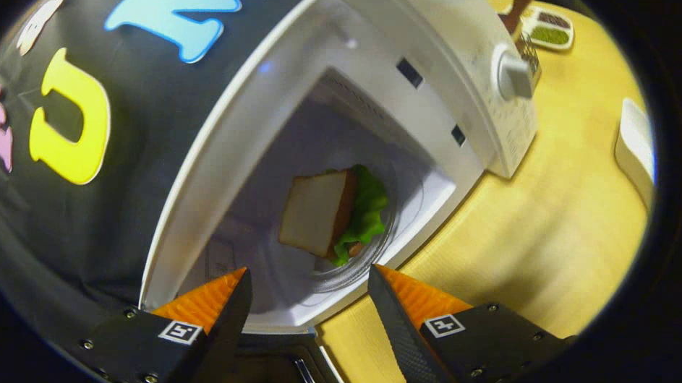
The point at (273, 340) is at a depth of 8.6in.
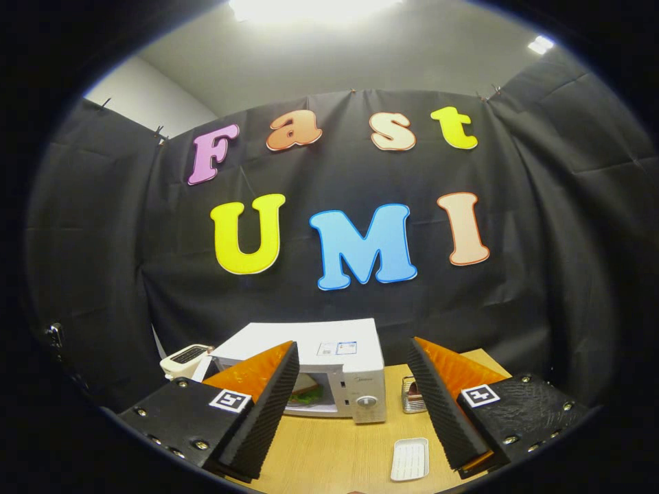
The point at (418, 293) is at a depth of 27.0in.
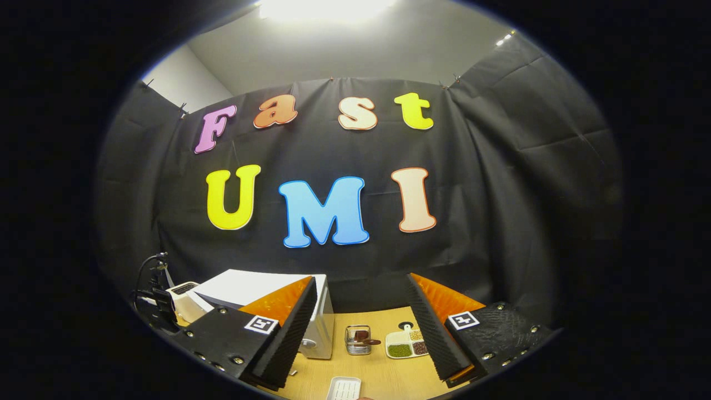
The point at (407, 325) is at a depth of 17.8in.
